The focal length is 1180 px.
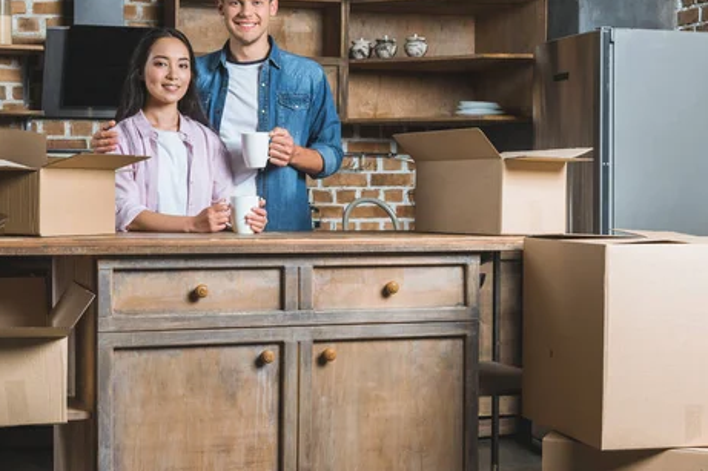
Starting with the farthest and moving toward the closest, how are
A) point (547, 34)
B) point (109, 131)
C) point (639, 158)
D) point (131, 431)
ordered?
point (547, 34)
point (639, 158)
point (109, 131)
point (131, 431)

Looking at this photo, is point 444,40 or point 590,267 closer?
point 590,267

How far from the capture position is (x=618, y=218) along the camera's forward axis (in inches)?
175

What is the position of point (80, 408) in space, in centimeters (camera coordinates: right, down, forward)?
(-62, 40, 269)

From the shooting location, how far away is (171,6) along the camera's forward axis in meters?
5.12

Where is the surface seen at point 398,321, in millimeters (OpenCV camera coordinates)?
(107, 208, 2860)

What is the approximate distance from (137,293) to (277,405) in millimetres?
427

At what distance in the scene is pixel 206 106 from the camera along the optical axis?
144 inches

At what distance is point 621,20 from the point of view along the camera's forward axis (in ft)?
16.6

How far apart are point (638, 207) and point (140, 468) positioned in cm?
249

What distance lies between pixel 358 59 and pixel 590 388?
2.99 m

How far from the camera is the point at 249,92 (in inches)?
145

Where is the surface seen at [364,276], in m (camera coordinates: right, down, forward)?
(0.03, 0.10, 2.84)

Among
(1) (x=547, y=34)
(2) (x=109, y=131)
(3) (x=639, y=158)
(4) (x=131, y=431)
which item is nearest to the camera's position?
(4) (x=131, y=431)

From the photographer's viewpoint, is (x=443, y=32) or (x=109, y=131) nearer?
(x=109, y=131)

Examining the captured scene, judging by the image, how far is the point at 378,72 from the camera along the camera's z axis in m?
5.64

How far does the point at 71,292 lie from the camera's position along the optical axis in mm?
2739

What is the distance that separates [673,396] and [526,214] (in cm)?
59

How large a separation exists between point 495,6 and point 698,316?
10.4 ft

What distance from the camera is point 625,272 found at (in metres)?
2.62

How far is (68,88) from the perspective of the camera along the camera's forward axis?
4967 millimetres

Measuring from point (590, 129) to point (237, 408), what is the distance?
226 cm

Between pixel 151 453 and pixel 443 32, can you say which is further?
pixel 443 32
